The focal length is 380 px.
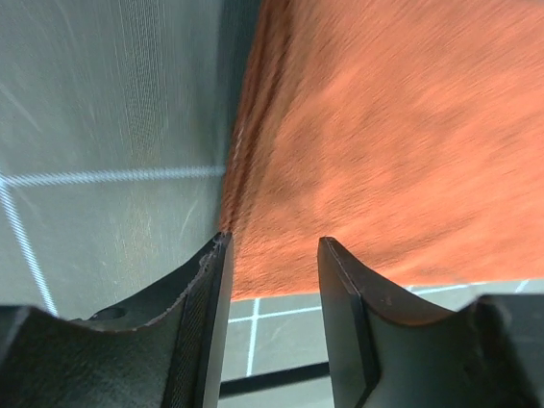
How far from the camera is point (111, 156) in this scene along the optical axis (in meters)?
0.14

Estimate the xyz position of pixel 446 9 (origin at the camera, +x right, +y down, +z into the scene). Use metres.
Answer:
(0.061, -0.069, 0.129)

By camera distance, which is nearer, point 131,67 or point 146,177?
point 131,67

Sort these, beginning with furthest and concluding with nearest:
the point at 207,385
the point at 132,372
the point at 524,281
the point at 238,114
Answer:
the point at 524,281 > the point at 238,114 > the point at 207,385 > the point at 132,372

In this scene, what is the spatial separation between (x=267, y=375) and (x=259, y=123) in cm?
21.7

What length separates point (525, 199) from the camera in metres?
0.21

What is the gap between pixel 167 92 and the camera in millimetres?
135

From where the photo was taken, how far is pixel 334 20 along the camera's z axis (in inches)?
4.77

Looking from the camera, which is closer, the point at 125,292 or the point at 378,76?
the point at 378,76

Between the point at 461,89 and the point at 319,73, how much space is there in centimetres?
6.6

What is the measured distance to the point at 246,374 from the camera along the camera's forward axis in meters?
0.27

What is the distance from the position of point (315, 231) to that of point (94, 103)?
0.340 feet

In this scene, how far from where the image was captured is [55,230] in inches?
6.32

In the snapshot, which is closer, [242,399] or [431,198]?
[431,198]

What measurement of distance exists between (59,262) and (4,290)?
0.03 metres

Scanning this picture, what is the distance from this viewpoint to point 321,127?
13.8cm

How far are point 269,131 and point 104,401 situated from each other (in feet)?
0.33

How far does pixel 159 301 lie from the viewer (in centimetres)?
8.6

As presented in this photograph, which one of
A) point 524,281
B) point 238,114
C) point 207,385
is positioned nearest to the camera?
point 207,385

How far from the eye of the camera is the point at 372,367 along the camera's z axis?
0.227ft

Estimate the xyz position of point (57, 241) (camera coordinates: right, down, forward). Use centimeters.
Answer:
(-9.2, 1.6, 16.4)

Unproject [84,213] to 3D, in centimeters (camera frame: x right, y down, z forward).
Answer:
(-7.8, 0.4, 15.8)

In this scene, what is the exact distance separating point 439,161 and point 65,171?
0.517ft
